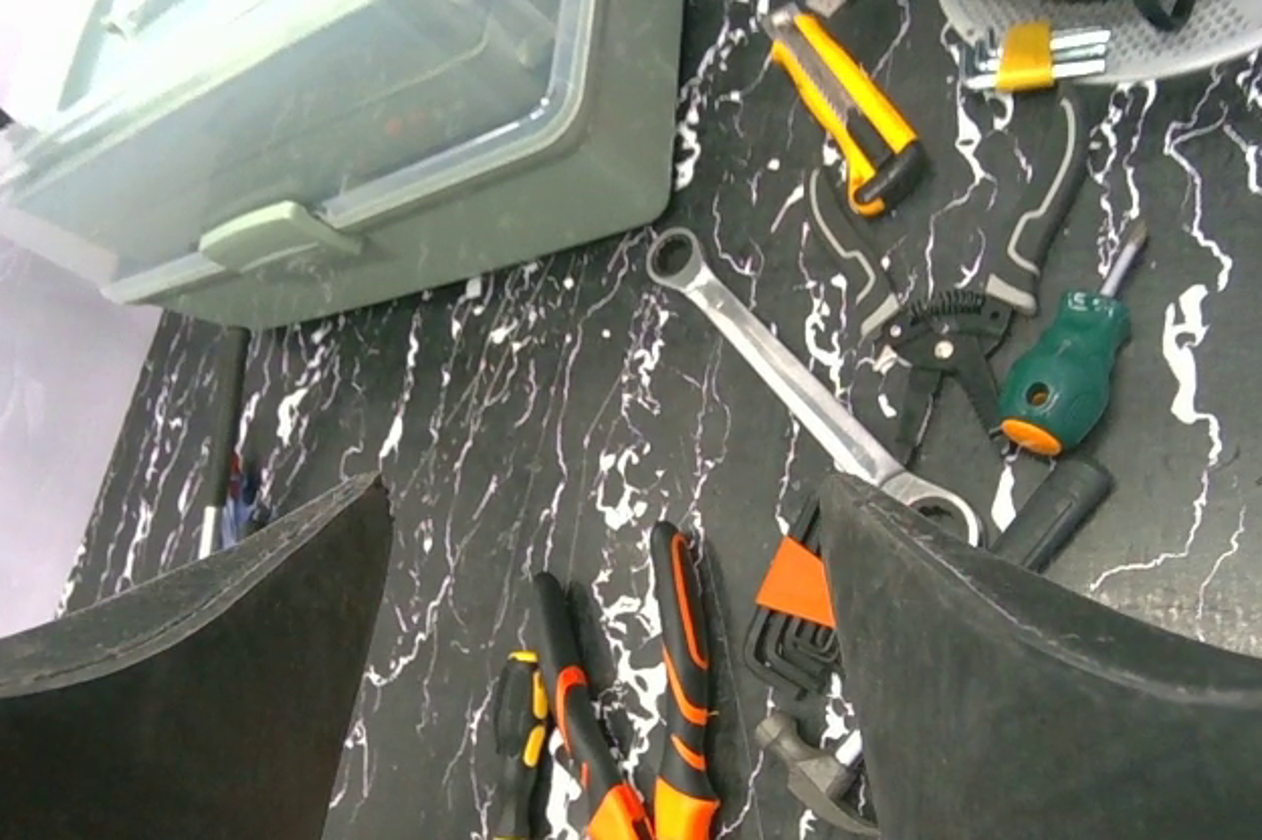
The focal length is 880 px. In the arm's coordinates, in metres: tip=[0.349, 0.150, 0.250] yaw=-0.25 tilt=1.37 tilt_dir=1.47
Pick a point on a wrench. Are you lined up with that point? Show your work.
Wrench: at (679, 269)
Going straight down, the gripper lands at: (977, 656)
Offset right in the picture ≈ -0.113 m
Offset up in the picture ≈ 0.209 m
Picture right, in the arm's axes = (cos(yaw), sin(yaw)) = (cos(-0.25), sin(-0.25)) = (0.969, -0.247)
Picture up, in the arm's axes = (-sin(yaw), cos(yaw)) = (0.247, 0.969)
Move = offset right × picture right + offset up × picture up = -0.113 × (0.969, -0.247) + 0.209 × (0.247, 0.969) = (-0.058, 0.230) m
New position = tip + move = (0.349, 0.150) + (-0.058, 0.230) = (0.291, 0.380) m
Distance to move = √((-0.058)² + 0.230²) = 0.237 m
Lined up (within 0.02 m)? 0.237 ≥ 0.02, so no
